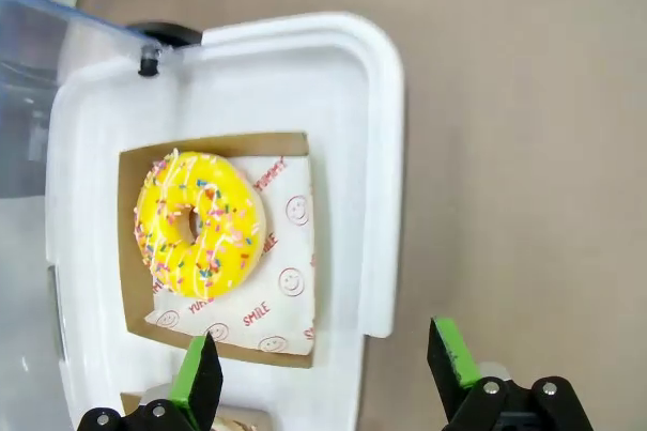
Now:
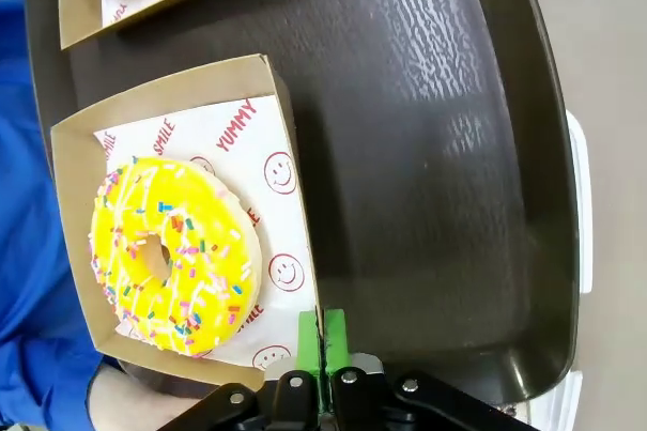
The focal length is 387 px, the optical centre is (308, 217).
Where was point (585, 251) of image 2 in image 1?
[379, 253]
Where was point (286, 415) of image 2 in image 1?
on the gripper
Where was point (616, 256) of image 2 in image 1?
[458, 289]
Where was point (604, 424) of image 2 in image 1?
out of view
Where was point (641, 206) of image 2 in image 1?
[516, 212]
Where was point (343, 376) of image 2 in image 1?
on the gripper
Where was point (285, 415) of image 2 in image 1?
on the gripper
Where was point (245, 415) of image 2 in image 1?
on the gripper
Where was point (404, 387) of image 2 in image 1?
on the gripper
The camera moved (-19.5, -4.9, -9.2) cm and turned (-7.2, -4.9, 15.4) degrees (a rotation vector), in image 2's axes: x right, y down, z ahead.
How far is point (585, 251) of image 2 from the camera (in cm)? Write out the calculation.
Same point in image 1: (379, 253)
Lens distortion: too large to triangulate
Depth by eye ≈ 28.4 cm
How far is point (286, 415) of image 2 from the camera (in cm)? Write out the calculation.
Same point in image 1: it moves with the camera, so can't triangulate
Depth by eye ≈ 8.7 cm
